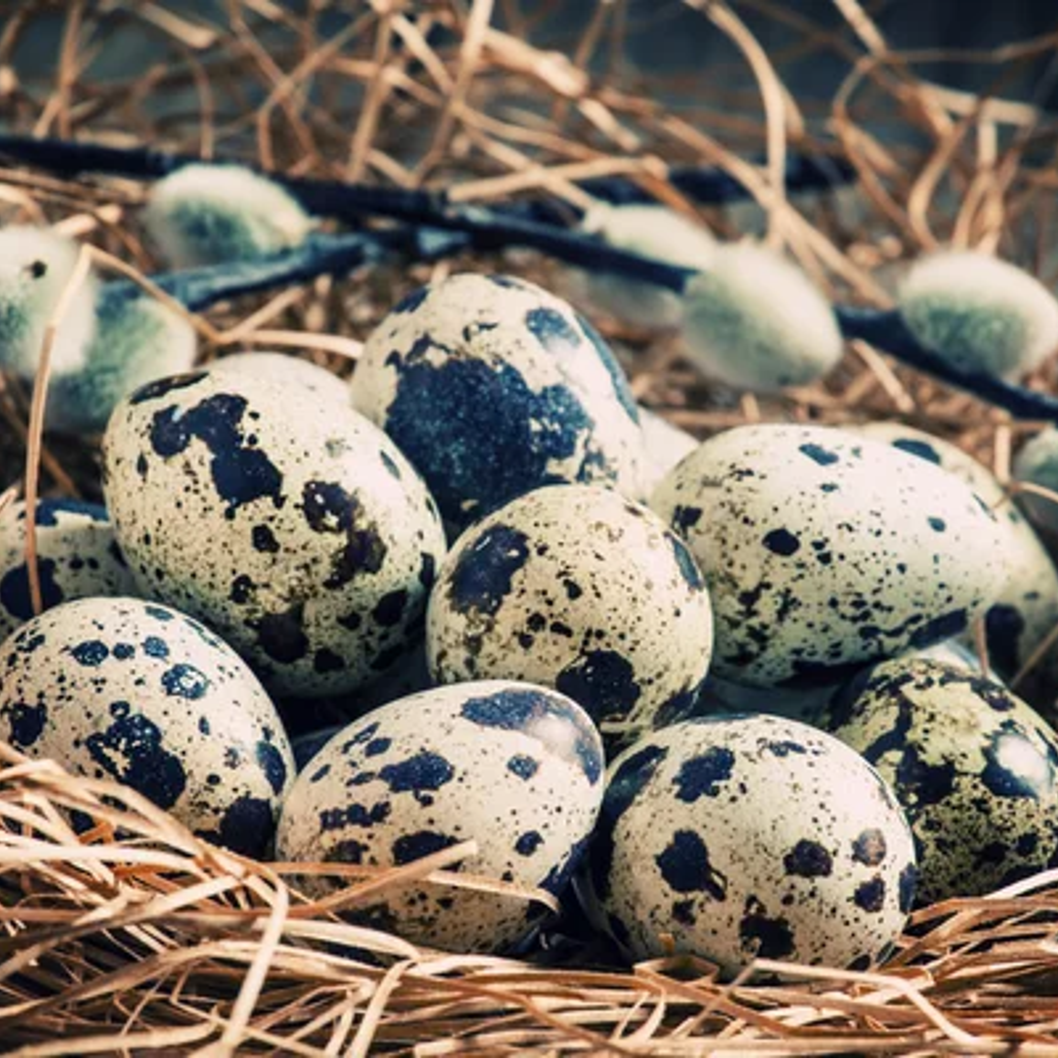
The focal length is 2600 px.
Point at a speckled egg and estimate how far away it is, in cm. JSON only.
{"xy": [829, 548], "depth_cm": 23.1}
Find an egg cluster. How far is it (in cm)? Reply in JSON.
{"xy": [527, 622], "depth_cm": 22.1}
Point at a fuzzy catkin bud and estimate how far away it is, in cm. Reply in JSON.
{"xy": [982, 313], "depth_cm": 27.7}
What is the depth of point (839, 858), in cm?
20.7
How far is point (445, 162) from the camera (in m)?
0.331
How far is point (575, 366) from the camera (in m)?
0.243
